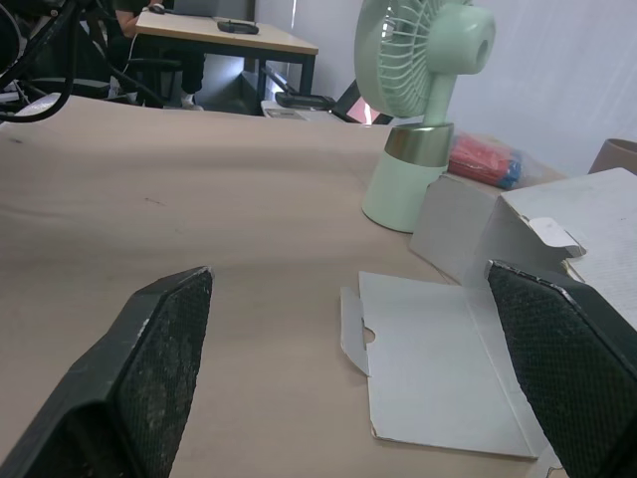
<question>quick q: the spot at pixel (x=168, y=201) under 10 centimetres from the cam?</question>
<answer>No</answer>
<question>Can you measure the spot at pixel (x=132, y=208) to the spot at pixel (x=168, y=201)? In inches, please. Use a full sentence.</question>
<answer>Measured point to point, the spot at pixel (x=132, y=208) and the spot at pixel (x=168, y=201) are 1.3 inches apart.</answer>
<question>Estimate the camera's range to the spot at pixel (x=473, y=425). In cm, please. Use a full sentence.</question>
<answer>The distance between the lens and the spot at pixel (x=473, y=425) is 20.9 centimetres.</answer>
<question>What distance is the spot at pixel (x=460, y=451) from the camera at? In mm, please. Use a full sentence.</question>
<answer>The spot at pixel (x=460, y=451) lies at roughly 196 millimetres from the camera.</answer>
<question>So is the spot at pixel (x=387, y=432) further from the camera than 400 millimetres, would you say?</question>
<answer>No</answer>
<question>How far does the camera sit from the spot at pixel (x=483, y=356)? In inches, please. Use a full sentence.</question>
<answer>From where the picture was taken, the spot at pixel (x=483, y=356) is about 10.1 inches away.</answer>
